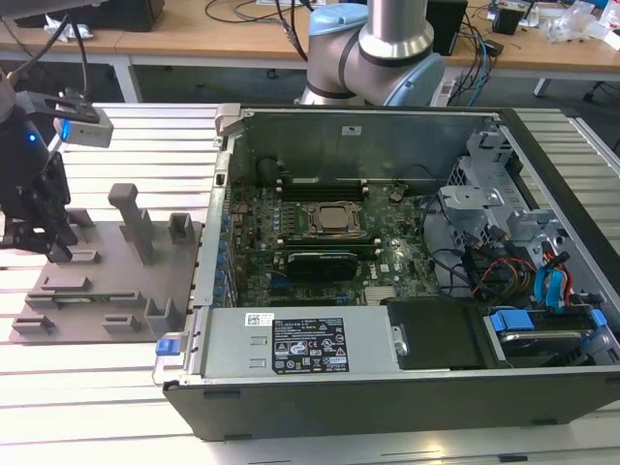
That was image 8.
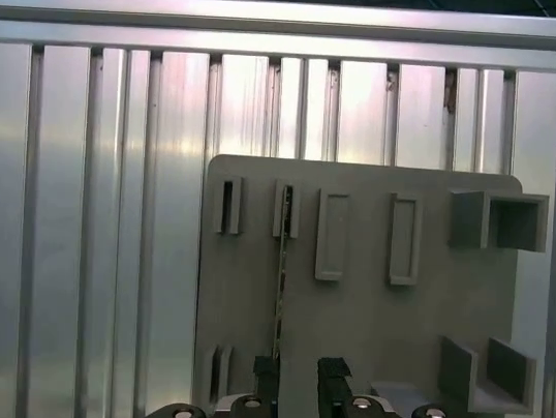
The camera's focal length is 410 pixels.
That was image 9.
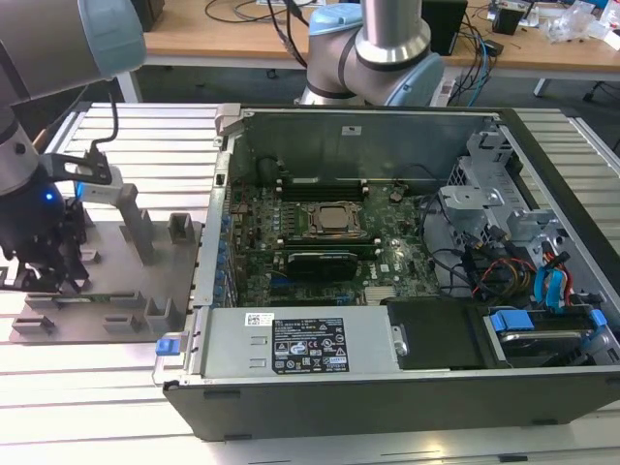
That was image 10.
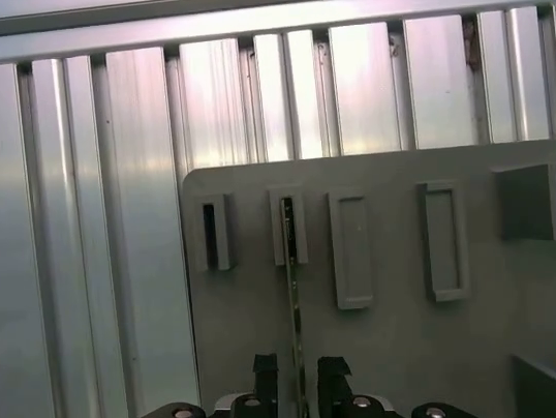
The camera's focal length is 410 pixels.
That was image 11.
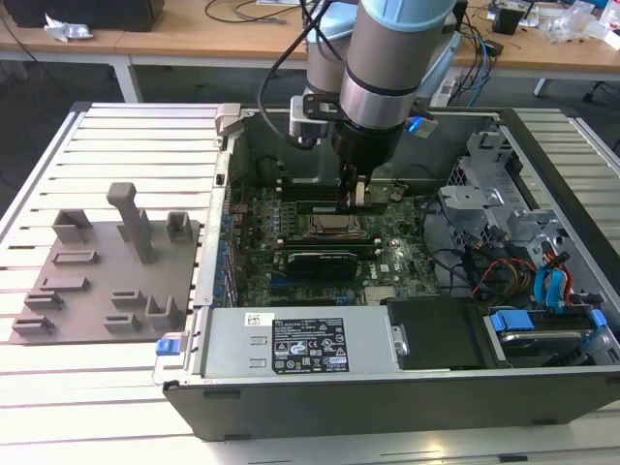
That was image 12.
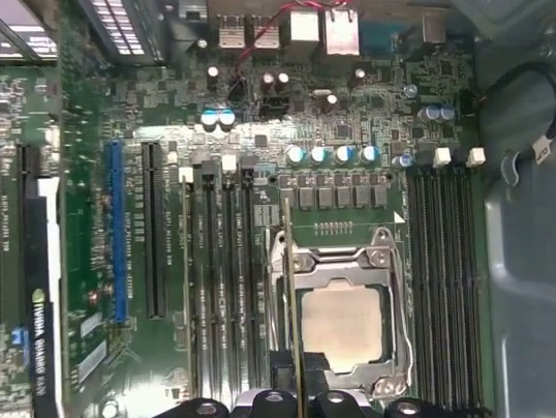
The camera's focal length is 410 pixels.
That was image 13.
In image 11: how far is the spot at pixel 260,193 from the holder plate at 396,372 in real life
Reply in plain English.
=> Roughly 11.5 centimetres.
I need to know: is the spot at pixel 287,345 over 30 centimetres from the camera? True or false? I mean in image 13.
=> false
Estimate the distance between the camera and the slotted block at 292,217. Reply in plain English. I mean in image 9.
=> Roughly 24.6 centimetres.
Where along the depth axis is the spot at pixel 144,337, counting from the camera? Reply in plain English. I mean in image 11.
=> Maybe 21.5 centimetres.
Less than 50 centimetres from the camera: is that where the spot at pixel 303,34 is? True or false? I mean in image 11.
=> true
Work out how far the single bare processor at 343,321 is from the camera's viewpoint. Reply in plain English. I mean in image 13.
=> Close to 21.7 centimetres.
